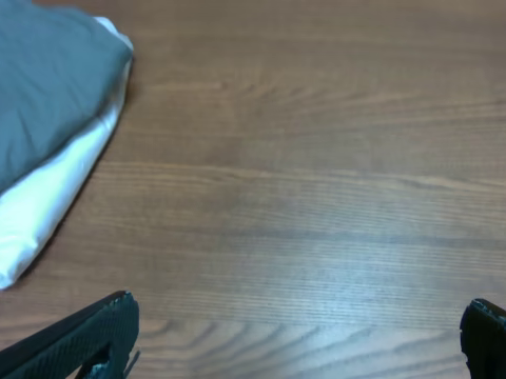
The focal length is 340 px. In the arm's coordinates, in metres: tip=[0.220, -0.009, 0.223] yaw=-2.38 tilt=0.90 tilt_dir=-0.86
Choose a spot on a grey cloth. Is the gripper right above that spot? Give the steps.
Grey cloth: pixel (44, 58)
Where the gripper would land: (285, 340)
Gap right in the picture ≈ -0.240 m
Gap up in the picture ≈ 0.244 m
Picture right, in the arm's axes = (cos(yaw), sin(yaw)) = (cos(-2.38), sin(-2.38)) = (-0.724, -0.690)
Picture up, in the arm's axes = (-sin(yaw), cos(yaw)) = (0.690, -0.724)
Move = gap right × picture right + gap up × picture up = -0.240 × (-0.724, -0.690) + 0.244 × (0.690, -0.724) = (0.342, -0.011) m
Goal = tip + move = (0.220, -0.009) + (0.342, -0.011) = (0.562, -0.020) m
Length of the move = √(0.342² + (-0.011)²) = 0.342 m
Lined up (within 0.02 m)? 0.342 ≥ 0.02, so no
